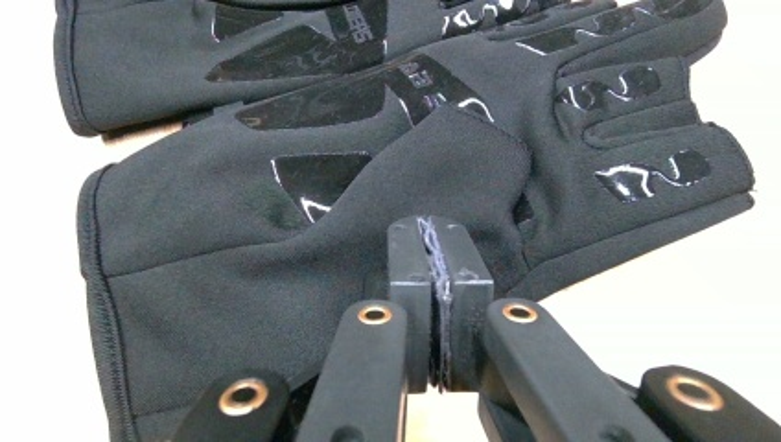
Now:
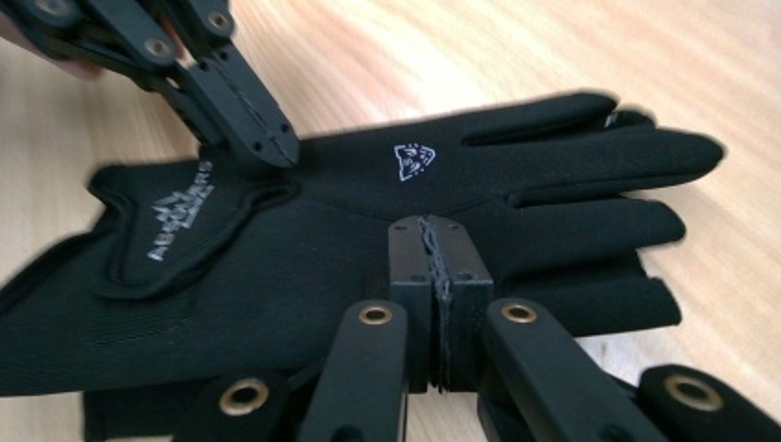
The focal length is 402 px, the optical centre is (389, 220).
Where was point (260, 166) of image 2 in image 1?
moved
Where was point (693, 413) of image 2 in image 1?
on the gripper
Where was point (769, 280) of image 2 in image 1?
out of view
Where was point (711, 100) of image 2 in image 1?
out of view
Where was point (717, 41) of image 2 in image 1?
out of view
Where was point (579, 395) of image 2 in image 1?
on the gripper
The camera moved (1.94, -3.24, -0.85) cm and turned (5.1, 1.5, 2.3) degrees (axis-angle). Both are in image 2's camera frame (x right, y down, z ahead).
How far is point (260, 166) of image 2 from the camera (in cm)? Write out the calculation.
Same point in image 1: it moved, so can't triangulate
Depth by eye ≈ 14.0 cm
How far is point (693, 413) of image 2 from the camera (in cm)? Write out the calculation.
Same point in image 1: it moves with the camera, so can't triangulate
Depth by eye ≈ 5.1 cm
